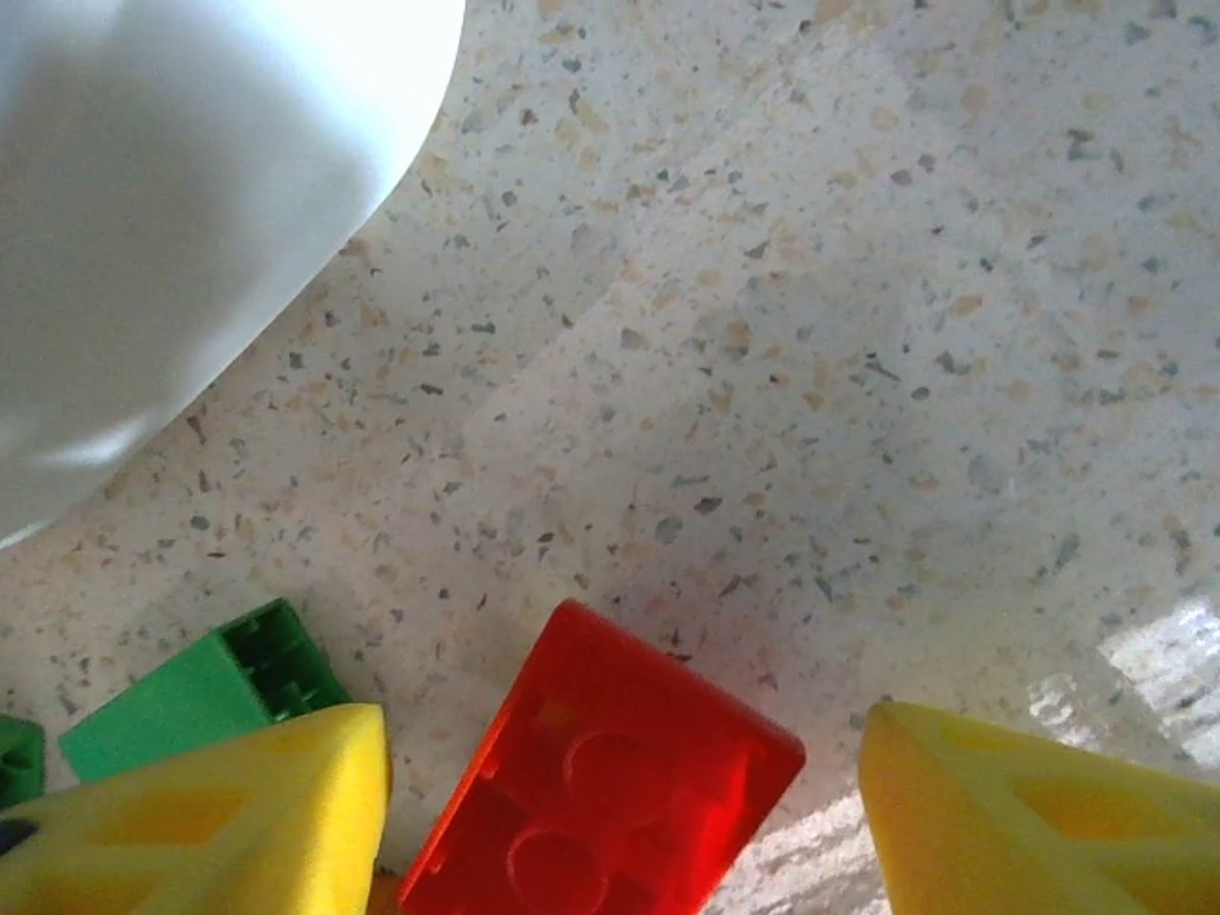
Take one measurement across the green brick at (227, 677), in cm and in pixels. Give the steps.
Actual size ~ 3.8 cm
Endpoints: (73, 726), (317, 649)
Apparent size = sqrt((317 - 73)**2 + (726 - 649)**2) = 256 px
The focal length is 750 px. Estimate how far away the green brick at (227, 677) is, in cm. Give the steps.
Distance from the camera = focal length * actual size / apparent size = 750 * 3.8 / 256 = 11.1 cm
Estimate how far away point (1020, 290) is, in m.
0.089
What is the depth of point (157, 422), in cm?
11.9
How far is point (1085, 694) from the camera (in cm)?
9.4
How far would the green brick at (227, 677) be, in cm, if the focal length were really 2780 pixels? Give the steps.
Distance from the camera = focal length * actual size / apparent size = 2780 * 3.8 / 256 = 41.3 cm
